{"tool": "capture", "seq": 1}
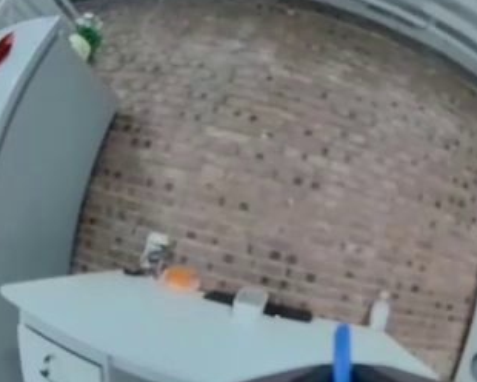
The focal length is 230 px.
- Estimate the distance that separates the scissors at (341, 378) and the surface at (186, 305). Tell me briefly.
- ~783 millimeters
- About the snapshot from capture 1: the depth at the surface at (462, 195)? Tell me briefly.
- Roughly 861 millimeters from the viewpoint.
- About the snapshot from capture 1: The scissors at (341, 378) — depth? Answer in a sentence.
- That's 73 millimeters.
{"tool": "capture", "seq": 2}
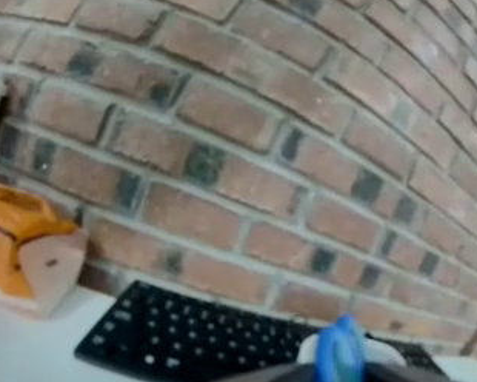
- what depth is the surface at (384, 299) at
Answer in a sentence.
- I'd estimate 277 millimeters.
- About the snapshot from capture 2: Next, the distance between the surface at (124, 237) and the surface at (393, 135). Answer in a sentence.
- My estimate is 351 millimeters.
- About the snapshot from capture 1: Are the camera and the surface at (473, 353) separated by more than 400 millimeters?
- Yes
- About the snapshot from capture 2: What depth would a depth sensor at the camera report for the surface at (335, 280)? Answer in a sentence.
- It's roughly 274 millimeters from the lens.
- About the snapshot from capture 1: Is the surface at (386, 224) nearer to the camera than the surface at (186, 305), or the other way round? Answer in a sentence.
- The surface at (186, 305) is in front.
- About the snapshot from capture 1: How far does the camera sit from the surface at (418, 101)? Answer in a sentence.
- That's 1030 millimeters.
